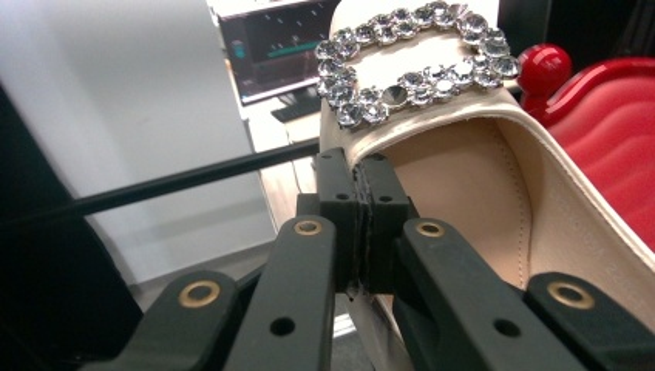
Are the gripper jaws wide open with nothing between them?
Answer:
No, they're closed on something.
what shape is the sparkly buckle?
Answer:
roughly rectangular, open in the middle
For this photo, is the monitor at (269, 53) or the point at (627, 98) closer to the camera?
Answer:
It's the point at (627, 98).
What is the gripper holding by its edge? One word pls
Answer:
Shoe
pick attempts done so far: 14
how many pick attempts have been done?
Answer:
14 pick attempts have been done so far.
